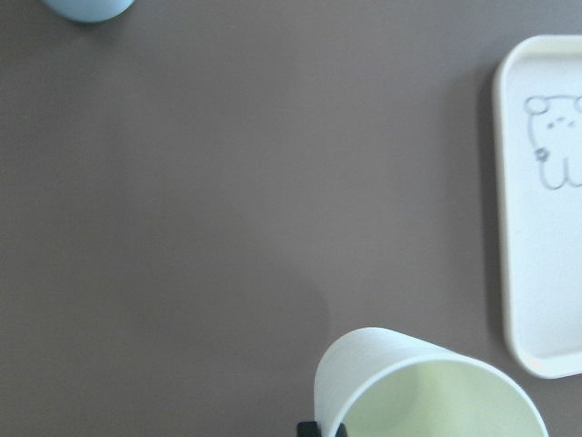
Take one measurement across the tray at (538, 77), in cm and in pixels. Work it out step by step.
Physical span ≈ 22.8 cm
Edge pixels: (537, 36), (537, 375)
Apparent span = 375 - 36 = 339 px
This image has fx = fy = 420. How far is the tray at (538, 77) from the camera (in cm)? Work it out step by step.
Distance from the camera = focal length · physical span / apparent span = 420 · 22.8 / 339 = 28.2 cm
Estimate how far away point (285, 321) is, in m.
0.257
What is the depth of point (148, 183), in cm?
24.3
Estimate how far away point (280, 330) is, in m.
0.256
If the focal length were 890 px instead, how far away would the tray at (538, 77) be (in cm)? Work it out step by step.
Distance from the camera = focal length · physical span / apparent span = 890 · 22.8 / 339 = 59.9 cm
